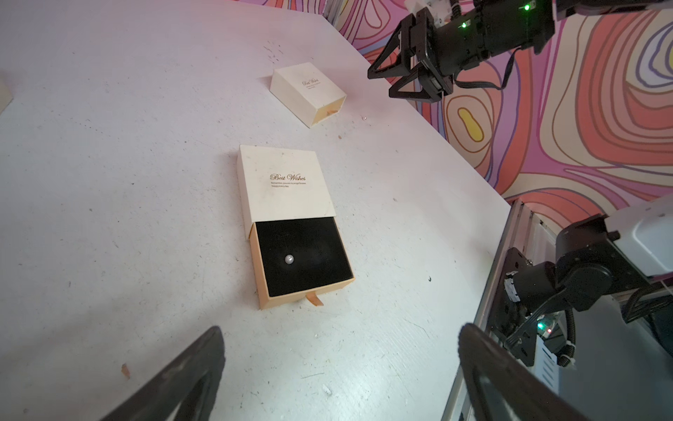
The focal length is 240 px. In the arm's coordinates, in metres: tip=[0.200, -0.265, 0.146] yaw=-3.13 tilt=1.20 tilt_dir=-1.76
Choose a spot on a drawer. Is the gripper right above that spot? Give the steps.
Drawer: pixel (328, 276)
Going straight down, the gripper lands at: (263, 375)
Offset right in the picture ≈ 0.042 m
Offset up in the picture ≈ 0.075 m
Picture right, in the arm's axes = (cos(yaw), sin(yaw)) = (cos(-3.13), sin(-3.13)) = (-1.000, -0.012)
Picture up, in the arm's axes = (-sin(yaw), cos(yaw)) = (0.012, -1.000)
Move = offset right × picture right + offset up × picture up = 0.042 × (-1.000, -0.012) + 0.075 × (0.012, -1.000) = (-0.041, -0.076) m
Target = tip + move = (0.200, -0.265) + (-0.041, -0.076) = (0.159, -0.341) m
Distance to move = √((-0.041)² + (-0.076)²) = 0.086 m
Lined up (within 0.02 m)? 0.086 ≥ 0.02, so no
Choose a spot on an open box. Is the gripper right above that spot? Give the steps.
Open box: pixel (284, 181)
Going straight down, the gripper lands at: (263, 375)
Offset right in the picture ≈ -0.016 m (measured parallel to the ground, though from here the point appears right of the landing spot)
Offset up in the picture ≈ 0.160 m
Picture right, in the arm's axes = (cos(yaw), sin(yaw)) = (cos(-3.13), sin(-3.13)) = (-1.000, -0.012)
Picture up, in the arm's axes = (-sin(yaw), cos(yaw)) = (0.012, -1.000)
Move = offset right × picture right + offset up × picture up = -0.016 × (-1.000, -0.012) + 0.160 × (0.012, -1.000) = (0.018, -0.160) m
Target = tip + move = (0.200, -0.265) + (0.018, -0.160) = (0.218, -0.425) m
Distance to move = √(0.018² + (-0.160)²) = 0.161 m
Lined up (within 0.02 m)? 0.161 ≥ 0.02, so no
